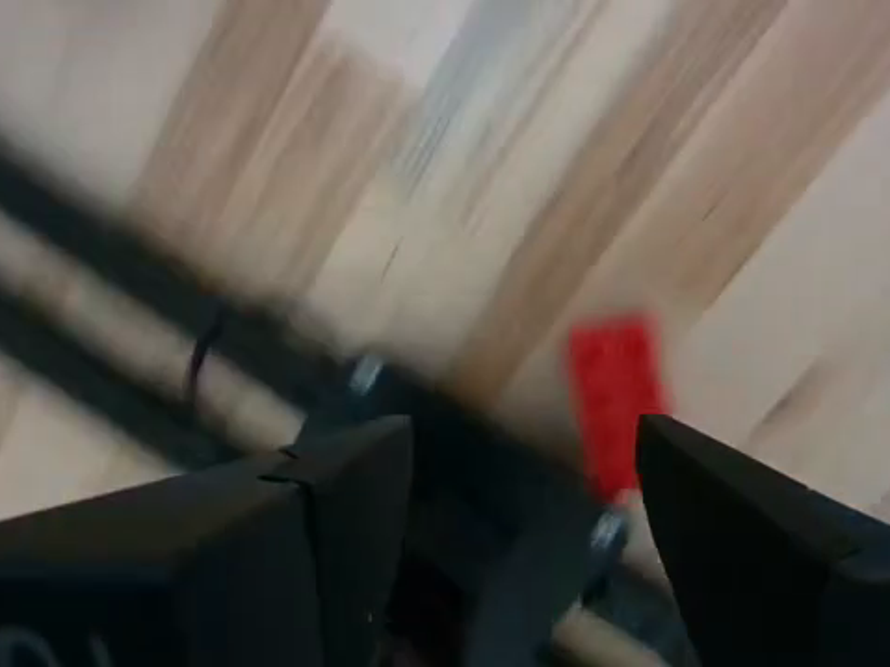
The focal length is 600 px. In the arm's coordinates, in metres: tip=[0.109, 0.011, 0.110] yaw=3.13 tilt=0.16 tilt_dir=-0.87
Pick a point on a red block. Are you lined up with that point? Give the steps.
Red block: at (619, 394)
Where the gripper would land: (533, 314)
Error right in the picture ≈ 0.032 m
Error up in the picture ≈ -0.028 m
Picture right, in the arm's axes = (cos(yaw), sin(yaw)) = (cos(3.13), sin(3.13)) = (-1.000, 0.012)
Picture up, in the arm's axes = (-sin(yaw), cos(yaw)) = (-0.012, -1.000)
Move = error right × picture right + error up × picture up = 0.032 × (-1.000, 0.012) + (-0.028) × (-0.012, -1.000) = (-0.032, 0.028) m
Target = tip + move = (0.109, 0.011) + (-0.032, 0.028) = (0.077, 0.039) m
Distance to move = √((-0.032)² + 0.028²) = 0.043 m
Lined up (within 0.02 m)? 0.043 ≥ 0.02, so no
